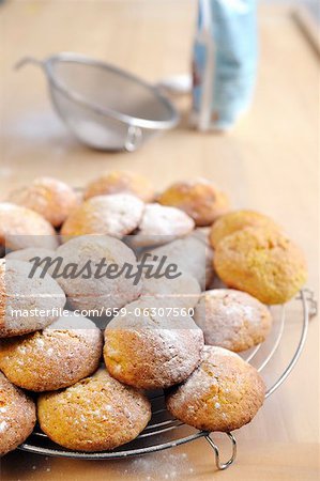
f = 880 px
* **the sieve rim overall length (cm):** 15.5
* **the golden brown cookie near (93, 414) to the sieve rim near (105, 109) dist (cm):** 42.7
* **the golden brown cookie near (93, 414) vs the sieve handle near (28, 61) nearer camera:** golden brown cookie
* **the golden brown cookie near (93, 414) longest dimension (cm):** 7.2
